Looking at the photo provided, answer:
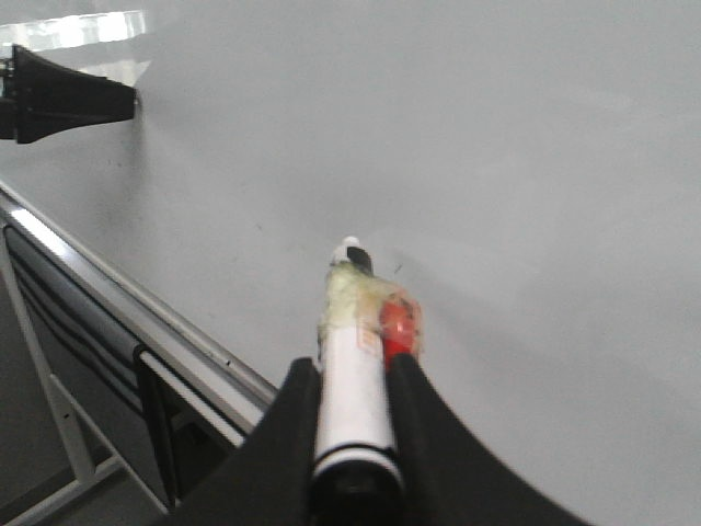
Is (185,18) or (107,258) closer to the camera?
(185,18)

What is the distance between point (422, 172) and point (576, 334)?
0.087 m

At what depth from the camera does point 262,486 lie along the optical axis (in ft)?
0.226

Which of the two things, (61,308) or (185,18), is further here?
(61,308)

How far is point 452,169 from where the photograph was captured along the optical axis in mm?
212

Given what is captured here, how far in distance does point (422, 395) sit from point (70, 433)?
4.072ft

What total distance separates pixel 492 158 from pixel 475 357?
9.2cm

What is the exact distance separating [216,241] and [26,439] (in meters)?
0.977

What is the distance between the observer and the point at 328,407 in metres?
0.096

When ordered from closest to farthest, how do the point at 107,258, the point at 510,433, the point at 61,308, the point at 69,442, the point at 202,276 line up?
the point at 510,433
the point at 202,276
the point at 107,258
the point at 61,308
the point at 69,442

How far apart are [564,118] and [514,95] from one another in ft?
0.063

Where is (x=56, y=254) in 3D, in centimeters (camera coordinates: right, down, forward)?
(-35.1, 0.4, 63.6)

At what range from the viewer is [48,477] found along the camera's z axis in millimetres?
1150

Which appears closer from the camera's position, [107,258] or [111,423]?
[107,258]

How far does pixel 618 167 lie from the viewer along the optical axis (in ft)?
0.556

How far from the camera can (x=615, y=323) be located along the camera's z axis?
190 mm

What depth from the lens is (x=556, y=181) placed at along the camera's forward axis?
185mm

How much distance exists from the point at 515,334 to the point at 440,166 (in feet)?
0.248

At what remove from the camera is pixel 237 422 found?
1.475 feet

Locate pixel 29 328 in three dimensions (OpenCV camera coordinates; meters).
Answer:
(-0.572, 0.134, 0.950)

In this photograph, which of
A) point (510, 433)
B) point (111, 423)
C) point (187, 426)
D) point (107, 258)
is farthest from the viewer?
point (111, 423)

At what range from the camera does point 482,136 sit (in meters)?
0.198

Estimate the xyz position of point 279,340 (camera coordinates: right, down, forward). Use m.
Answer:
(-0.049, 0.058, 0.353)
